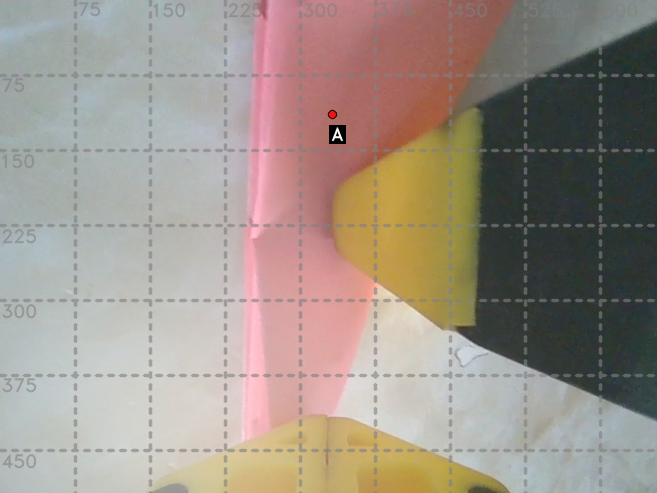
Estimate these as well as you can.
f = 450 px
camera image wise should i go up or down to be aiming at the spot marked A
Up
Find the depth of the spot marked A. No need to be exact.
Approximately 0.10 metres
